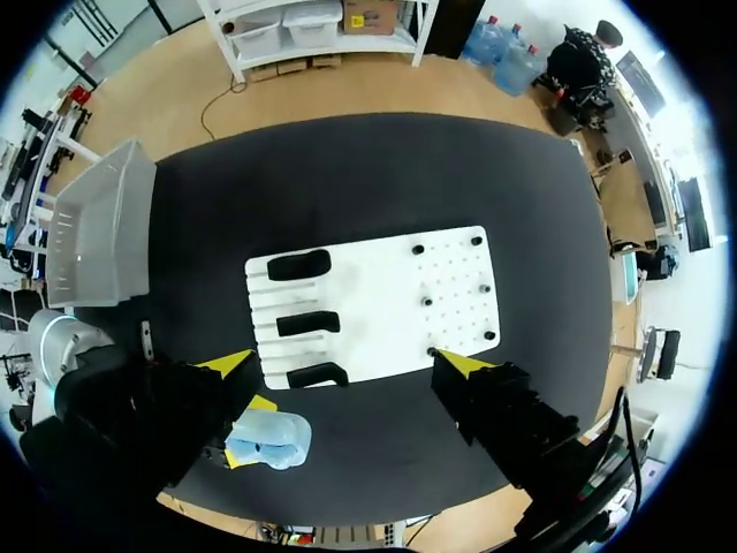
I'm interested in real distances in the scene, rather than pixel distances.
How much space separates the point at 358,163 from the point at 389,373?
25.9cm

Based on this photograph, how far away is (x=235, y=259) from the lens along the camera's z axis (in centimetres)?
27.4

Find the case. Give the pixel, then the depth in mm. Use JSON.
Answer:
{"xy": [271, 441], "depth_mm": 88}

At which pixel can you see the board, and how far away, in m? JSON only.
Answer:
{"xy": [380, 294], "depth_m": 0.268}

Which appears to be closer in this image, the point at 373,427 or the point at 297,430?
the point at 297,430

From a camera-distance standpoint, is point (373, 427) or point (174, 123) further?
point (174, 123)

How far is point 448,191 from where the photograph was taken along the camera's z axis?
289 millimetres

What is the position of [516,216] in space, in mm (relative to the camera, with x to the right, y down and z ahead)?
(235, -76, 290)

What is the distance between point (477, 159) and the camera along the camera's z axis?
295 mm

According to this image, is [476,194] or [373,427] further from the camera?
[476,194]

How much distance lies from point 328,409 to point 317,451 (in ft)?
0.241

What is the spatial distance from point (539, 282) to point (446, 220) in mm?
178

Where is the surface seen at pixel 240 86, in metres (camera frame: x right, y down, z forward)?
(-0.730, -1.169, 1.113)

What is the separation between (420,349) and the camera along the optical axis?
0.263m

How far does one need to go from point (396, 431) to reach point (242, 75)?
1804mm

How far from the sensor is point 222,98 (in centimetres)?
110.5

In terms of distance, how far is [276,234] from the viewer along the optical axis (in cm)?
27.8

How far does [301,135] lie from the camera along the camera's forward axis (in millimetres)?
291

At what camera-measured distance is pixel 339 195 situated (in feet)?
0.933
